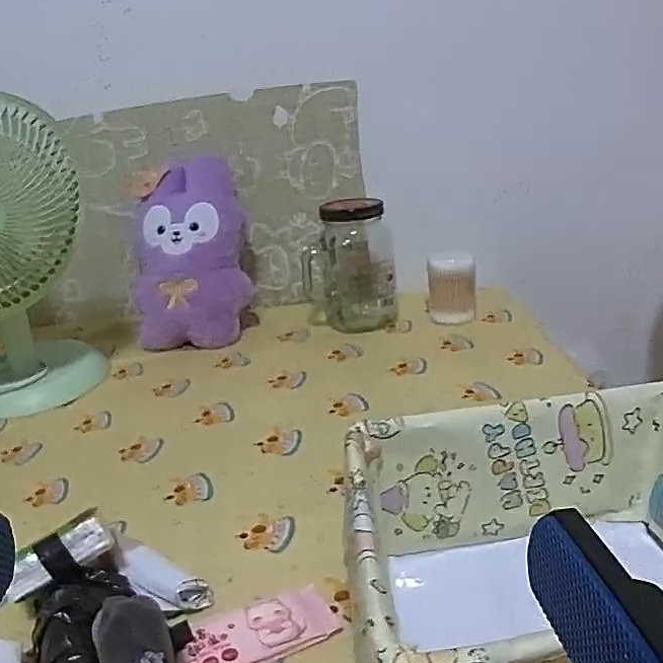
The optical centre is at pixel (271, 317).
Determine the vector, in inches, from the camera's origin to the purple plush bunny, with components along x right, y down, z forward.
(-3.4, -2.1, 27.6)
